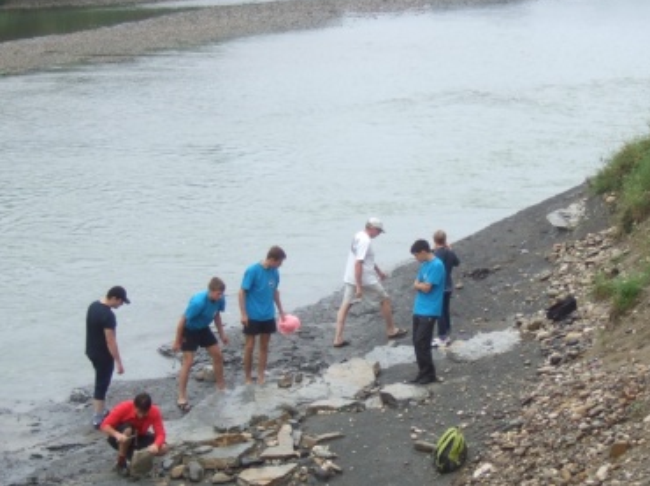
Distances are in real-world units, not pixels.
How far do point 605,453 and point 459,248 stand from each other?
9271 millimetres

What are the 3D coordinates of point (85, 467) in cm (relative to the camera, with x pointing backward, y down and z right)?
(-1220, 203, -217)

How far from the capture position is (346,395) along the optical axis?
13399mm

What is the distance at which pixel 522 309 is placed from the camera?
15.7 meters

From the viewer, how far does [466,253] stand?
61.9 feet

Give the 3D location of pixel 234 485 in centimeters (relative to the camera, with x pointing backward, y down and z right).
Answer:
(-1139, 205, -77)

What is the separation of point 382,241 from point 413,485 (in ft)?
33.1

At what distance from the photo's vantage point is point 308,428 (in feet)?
41.3

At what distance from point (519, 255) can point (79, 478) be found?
816cm

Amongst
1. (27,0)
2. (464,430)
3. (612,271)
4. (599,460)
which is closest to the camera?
(599,460)

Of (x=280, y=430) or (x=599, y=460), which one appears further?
(x=280, y=430)

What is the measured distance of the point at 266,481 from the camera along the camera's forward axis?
11.2 metres

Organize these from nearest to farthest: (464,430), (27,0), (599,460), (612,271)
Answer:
(599,460), (464,430), (612,271), (27,0)

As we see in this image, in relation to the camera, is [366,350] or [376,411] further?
[366,350]

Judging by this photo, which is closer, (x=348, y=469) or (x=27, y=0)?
(x=348, y=469)

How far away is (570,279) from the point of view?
52.7 ft

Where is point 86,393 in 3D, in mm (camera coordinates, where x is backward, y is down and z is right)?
(-14404, 1617, -2550)

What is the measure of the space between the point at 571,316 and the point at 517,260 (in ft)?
12.1

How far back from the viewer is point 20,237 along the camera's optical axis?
21.4 meters

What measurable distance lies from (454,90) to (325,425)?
25.1m

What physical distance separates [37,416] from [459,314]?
206 inches

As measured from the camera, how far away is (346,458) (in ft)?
38.5

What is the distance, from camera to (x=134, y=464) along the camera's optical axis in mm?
11698
